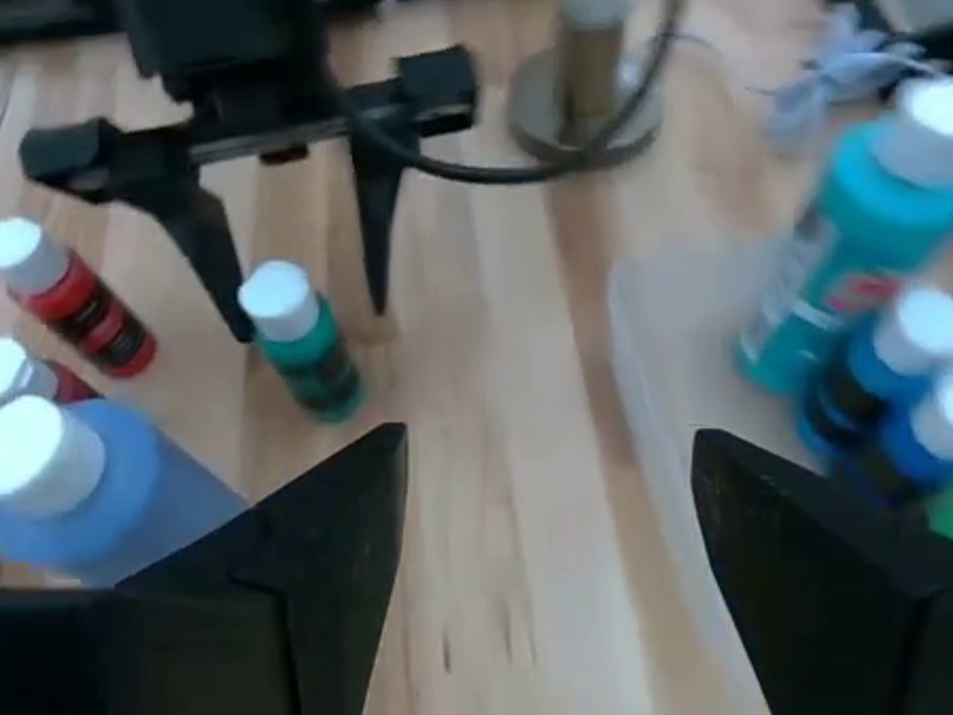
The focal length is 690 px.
**Question:** Along the approach vector, what's the offset from the TCP to the white cap at <28, 461>? I need it in m. No need to be exact.
**Answer:** 0.05 meters.

**Question:** Shift the hand to face the white cap at <28, 461>: how much over and up or down? I need it in m. No need to be exact.
**Answer:** 0.13 meters left; 0.03 meters down.

**Question:** The light-blue bottle at <905, 187>: still ahead of the fingertips after they advance 0.2 meters in the direction they face? Reply YES or NO.
**Answer:** NO.

**Question:** Determine if the end effector, advanced 0.08 meters along its pointing direction, would still be short of the teal bottle at <287, 308>. Reply YES or NO.
**Answer:** YES.

**Question:** The teal bottle at <287, 308> is to the right of the end effector, true? Reply YES or NO.
**Answer:** NO.

